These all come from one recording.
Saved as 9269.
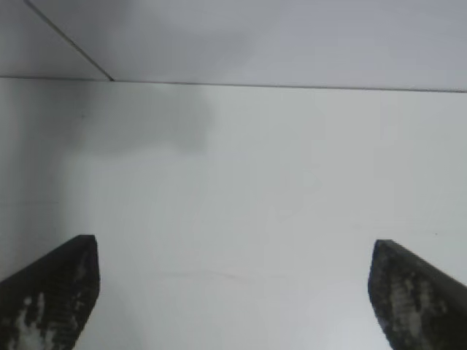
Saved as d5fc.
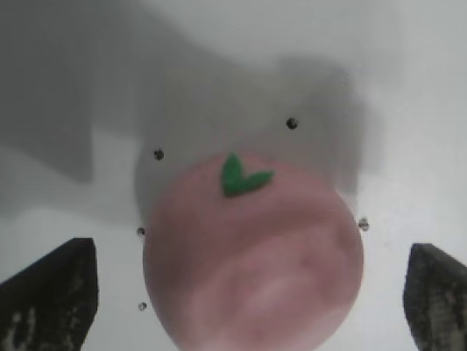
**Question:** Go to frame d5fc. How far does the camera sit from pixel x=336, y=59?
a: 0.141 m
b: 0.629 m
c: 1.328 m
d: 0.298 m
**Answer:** a

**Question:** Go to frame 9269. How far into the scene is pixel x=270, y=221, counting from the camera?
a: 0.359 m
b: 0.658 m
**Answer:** a

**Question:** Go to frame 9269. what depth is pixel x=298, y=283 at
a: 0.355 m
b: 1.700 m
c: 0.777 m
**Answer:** a

